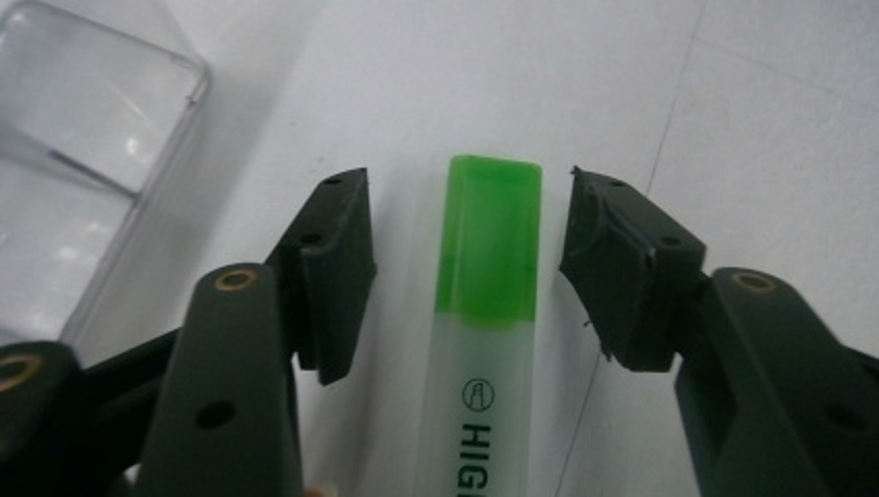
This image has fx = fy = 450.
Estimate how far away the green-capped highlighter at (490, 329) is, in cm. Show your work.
Physical span ~ 2.2 cm
Opposite edges: (434, 325), (531, 333)
Apparent span = sqrt((531 - 434)**2 + (333 - 325)**2) = 97 px
Depth = focal length * physical span / apparent span = 450 * 2.2 / 97 = 10.2 cm
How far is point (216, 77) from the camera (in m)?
0.124
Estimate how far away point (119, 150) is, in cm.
11.7
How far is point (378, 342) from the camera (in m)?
0.112
